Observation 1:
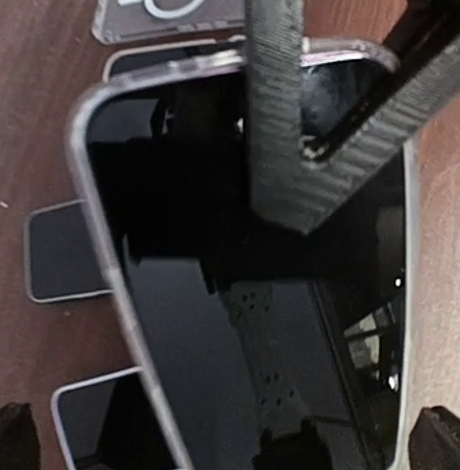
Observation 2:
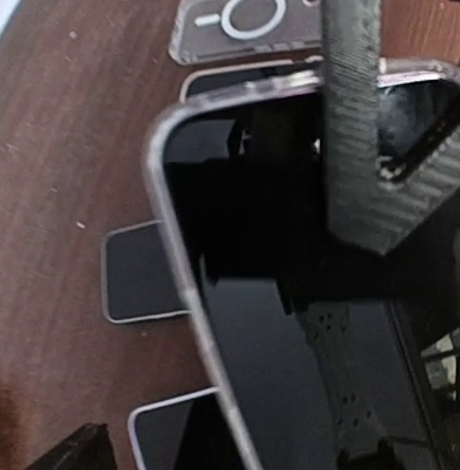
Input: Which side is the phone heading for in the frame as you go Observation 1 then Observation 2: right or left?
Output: right
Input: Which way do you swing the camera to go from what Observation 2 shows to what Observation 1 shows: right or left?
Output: right
